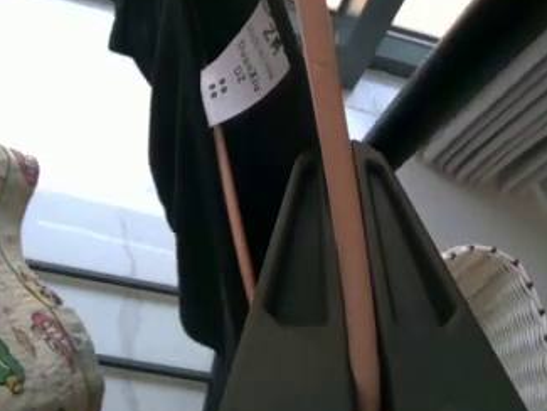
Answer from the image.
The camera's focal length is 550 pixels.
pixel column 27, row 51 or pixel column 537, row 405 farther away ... pixel column 27, row 51
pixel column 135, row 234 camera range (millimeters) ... 1143
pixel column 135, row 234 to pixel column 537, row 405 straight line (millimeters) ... 784
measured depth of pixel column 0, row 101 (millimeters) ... 1147
